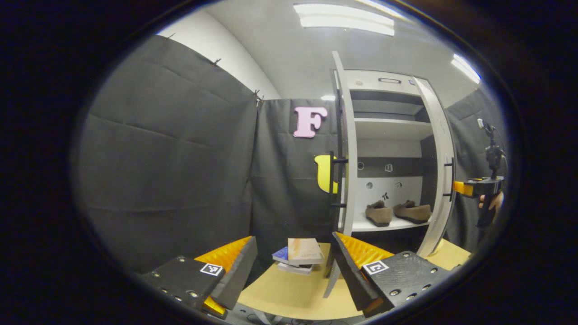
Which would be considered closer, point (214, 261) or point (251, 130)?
point (214, 261)

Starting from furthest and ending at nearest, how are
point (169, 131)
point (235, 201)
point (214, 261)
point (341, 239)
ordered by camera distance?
point (235, 201) > point (169, 131) > point (341, 239) > point (214, 261)

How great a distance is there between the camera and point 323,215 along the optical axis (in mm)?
1026

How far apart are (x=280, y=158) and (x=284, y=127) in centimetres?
32.1

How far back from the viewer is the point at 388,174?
0.66 m

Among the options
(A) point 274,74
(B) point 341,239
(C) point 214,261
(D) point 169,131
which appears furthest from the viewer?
(A) point 274,74

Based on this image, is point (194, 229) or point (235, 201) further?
point (235, 201)

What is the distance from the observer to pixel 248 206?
3.635 feet

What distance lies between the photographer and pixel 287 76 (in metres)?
2.50

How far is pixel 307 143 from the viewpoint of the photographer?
45.98 inches

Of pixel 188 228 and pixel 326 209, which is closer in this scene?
pixel 188 228

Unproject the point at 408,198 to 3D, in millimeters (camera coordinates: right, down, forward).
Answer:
(696, 233, 593)

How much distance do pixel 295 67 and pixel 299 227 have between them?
2.88 m

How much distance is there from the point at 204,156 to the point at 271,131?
2.107 feet

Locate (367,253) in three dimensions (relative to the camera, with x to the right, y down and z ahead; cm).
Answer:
(7.0, 9.0, 8.9)

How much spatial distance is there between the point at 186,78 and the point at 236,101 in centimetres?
51.0

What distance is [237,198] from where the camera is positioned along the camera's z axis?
100.6 cm

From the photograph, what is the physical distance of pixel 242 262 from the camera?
3.69 inches

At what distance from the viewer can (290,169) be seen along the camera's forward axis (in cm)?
114.5

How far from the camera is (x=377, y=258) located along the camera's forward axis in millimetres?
75

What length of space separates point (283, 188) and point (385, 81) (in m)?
1.07

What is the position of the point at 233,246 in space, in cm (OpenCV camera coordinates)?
(-5.4, 9.5, 11.4)

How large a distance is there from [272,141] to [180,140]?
2.466ft
